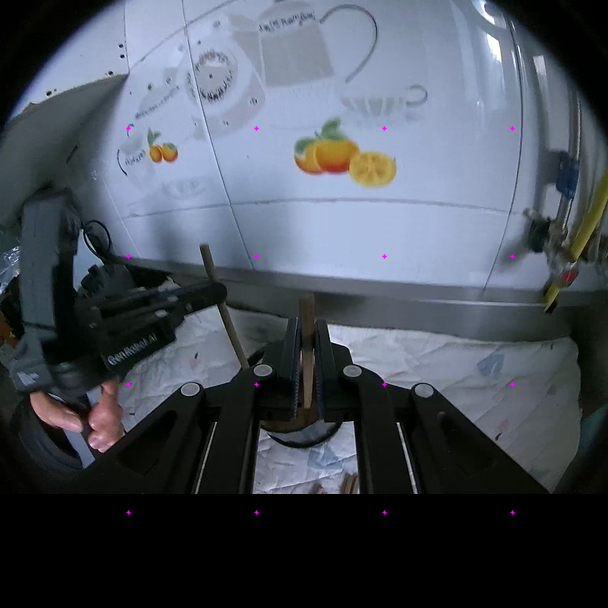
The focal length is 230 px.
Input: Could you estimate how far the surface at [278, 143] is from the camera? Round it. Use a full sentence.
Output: The camera is separated from the surface at [278, 143] by 21 cm.
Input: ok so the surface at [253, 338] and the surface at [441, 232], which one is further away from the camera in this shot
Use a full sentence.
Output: Of the pair the surface at [253, 338] and the surface at [441, 232], the one farther out is the surface at [253, 338].
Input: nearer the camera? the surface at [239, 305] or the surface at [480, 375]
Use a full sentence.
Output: Measured from the camera, the closer of the surface at [239, 305] and the surface at [480, 375] is the surface at [480, 375].
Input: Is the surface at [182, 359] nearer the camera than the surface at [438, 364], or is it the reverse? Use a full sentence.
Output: Of the surface at [182, 359] and the surface at [438, 364], nearest the camera position is the surface at [438, 364].
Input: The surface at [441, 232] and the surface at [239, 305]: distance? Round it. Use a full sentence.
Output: The direct distance between the surface at [441, 232] and the surface at [239, 305] works out to 31 cm.
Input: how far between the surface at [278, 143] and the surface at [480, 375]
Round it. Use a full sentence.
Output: The straight-line distance between the surface at [278, 143] and the surface at [480, 375] is 39 cm.
